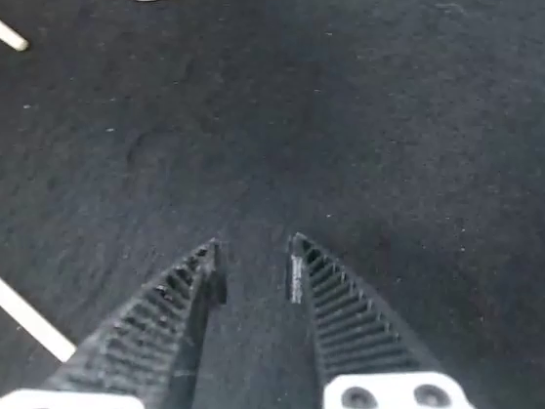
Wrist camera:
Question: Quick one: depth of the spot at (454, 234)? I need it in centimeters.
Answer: 17.7 cm.

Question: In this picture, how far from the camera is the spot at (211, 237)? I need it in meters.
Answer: 0.175 m.

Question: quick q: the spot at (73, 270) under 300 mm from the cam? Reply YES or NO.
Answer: YES.

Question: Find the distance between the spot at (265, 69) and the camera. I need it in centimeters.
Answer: 18.8 cm.

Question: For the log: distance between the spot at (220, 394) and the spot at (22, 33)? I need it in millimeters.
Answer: 172 mm.

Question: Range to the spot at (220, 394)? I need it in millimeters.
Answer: 166 mm.

